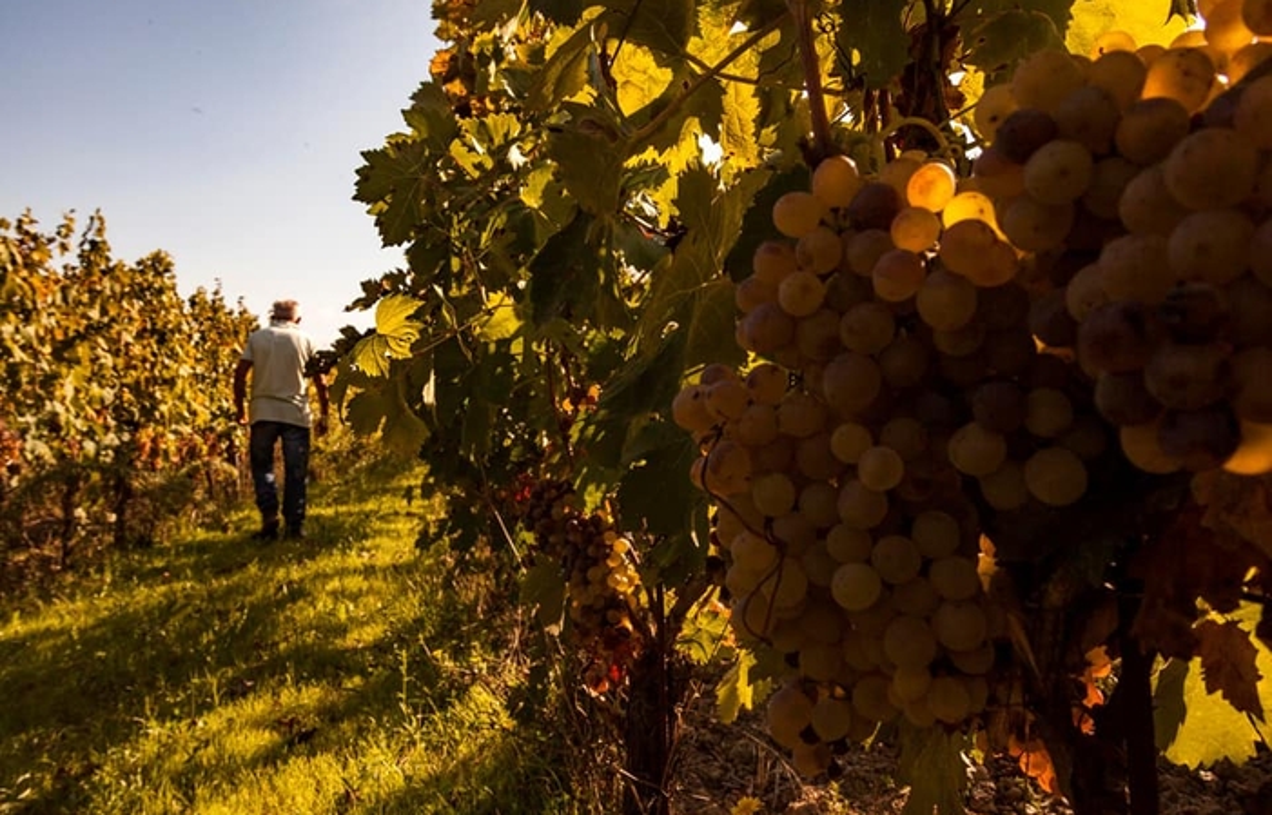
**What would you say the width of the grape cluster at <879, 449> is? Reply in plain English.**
Probably around 11.2 cm.

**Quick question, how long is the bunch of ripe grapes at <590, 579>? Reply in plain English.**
18.4 cm, roughly.

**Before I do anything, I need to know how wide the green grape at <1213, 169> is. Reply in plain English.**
Close to 1.7 cm.

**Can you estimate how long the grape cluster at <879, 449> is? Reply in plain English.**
Probably 17.0 cm.

